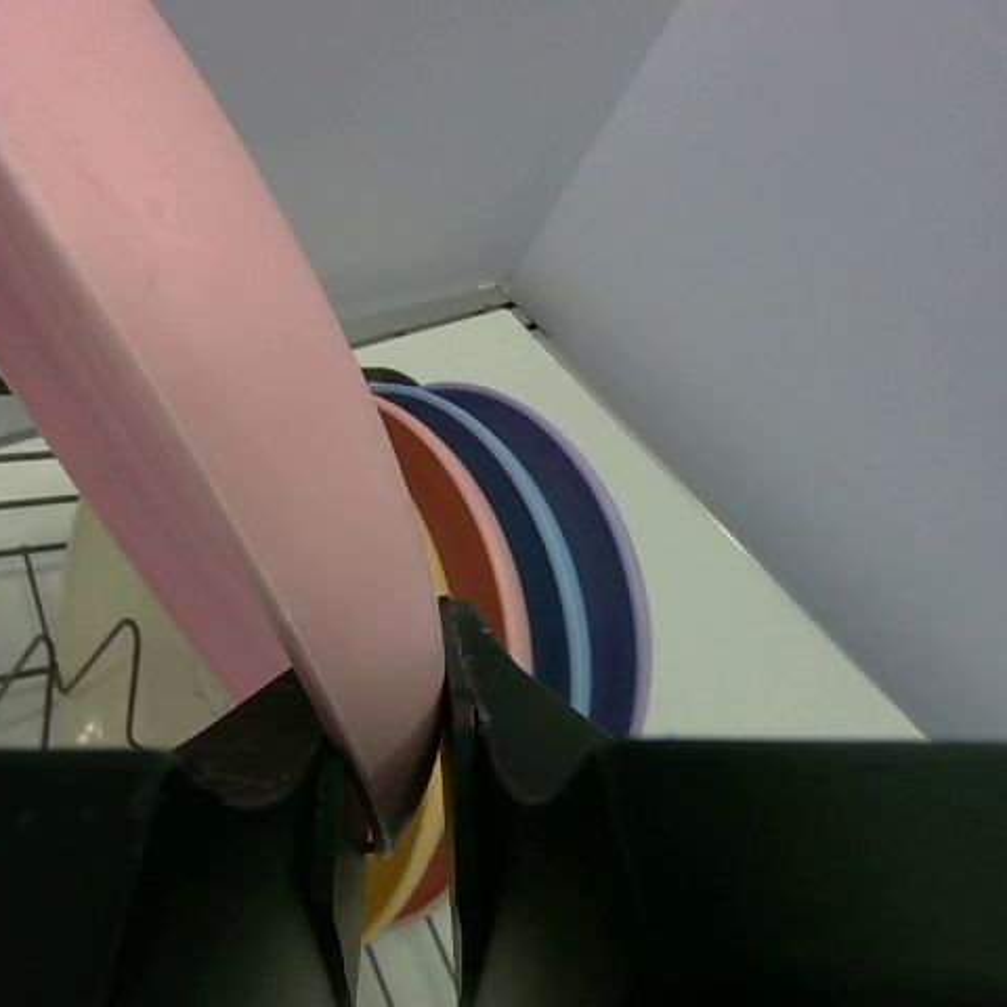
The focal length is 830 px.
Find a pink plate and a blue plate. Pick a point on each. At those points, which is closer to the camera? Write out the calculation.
Pink plate: pixel (49, 145), depth ~ 6.5 cm
Blue plate: pixel (548, 575), depth ~ 25.9 cm
Depths: 6.5 < 25.9
Answer: pink plate
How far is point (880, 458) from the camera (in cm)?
61.2
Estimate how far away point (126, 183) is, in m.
0.068
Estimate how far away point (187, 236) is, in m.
0.072
